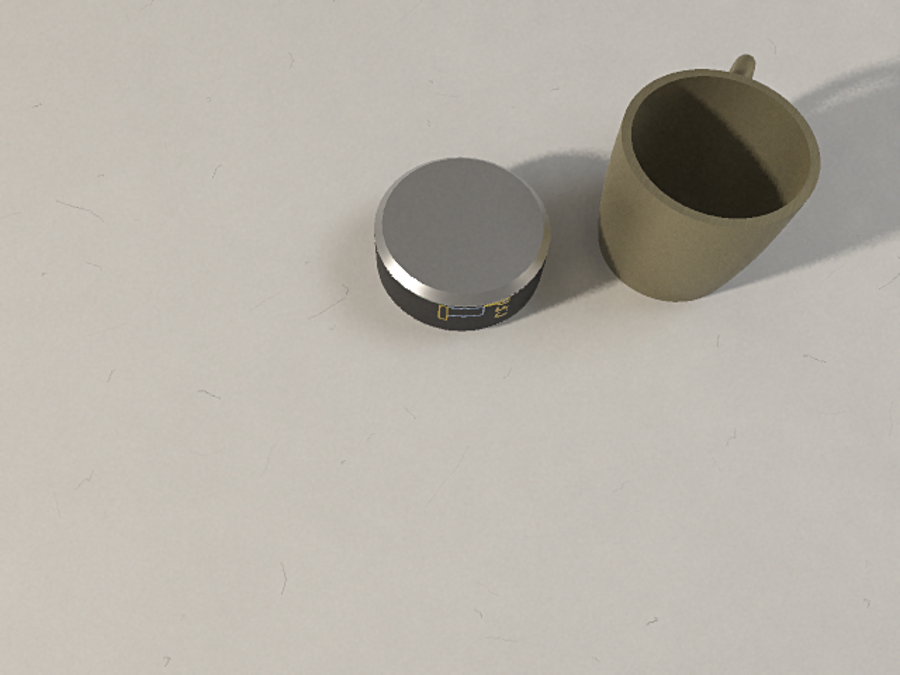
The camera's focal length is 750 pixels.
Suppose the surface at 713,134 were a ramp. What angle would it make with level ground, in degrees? 86 degrees
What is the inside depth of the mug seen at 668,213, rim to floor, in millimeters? 75 millimeters
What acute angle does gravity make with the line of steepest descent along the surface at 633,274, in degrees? 9 degrees
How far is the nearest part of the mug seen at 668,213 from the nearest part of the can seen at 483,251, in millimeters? 27 millimeters
